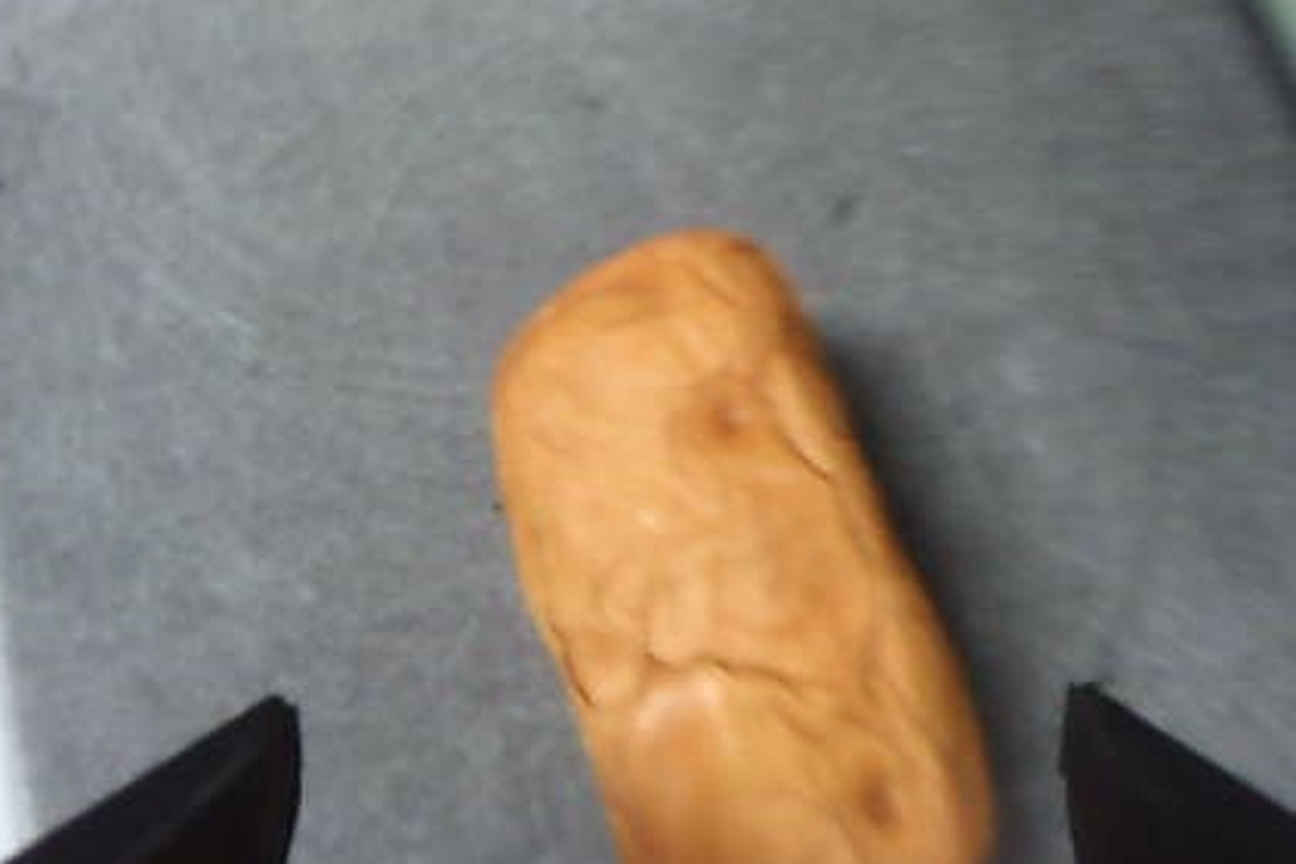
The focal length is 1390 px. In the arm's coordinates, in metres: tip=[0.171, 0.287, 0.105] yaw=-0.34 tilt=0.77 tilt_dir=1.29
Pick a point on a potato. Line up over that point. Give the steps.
Potato: at (729, 600)
Where the gripper would land: (701, 789)
Offset right in the picture ~ 0.004 m
Offset up in the picture ~ 0.019 m
Picture right, in the arm's axes = (cos(yaw), sin(yaw)) = (cos(-0.34), sin(-0.34)) = (0.943, -0.333)
Picture up, in the arm's axes = (-sin(yaw), cos(yaw)) = (0.333, 0.943)
Move = offset right * picture right + offset up * picture up = 0.004 * (0.943, -0.333) + 0.019 * (0.333, 0.943) = (0.010, 0.017) m
Target = tip + move = (0.171, 0.287) + (0.010, 0.017) = (0.181, 0.304) m
Length of the move = sqrt(0.010**2 + 0.017**2) = 0.01972 m
Lined up to begin with (within 0.02 m)? 0.01972 < 0.02, so yes
